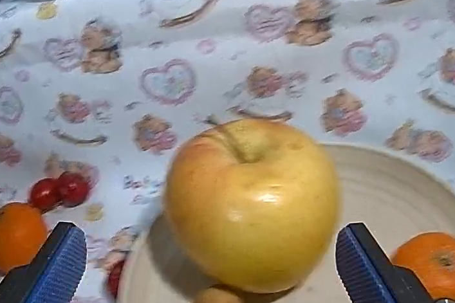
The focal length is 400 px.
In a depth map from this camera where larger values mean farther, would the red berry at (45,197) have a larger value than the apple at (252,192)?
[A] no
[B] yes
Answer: B
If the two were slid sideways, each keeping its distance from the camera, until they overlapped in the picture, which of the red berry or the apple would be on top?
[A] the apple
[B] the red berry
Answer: A
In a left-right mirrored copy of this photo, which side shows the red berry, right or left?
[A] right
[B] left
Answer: A
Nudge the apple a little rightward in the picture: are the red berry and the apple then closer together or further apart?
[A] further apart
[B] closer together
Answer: A
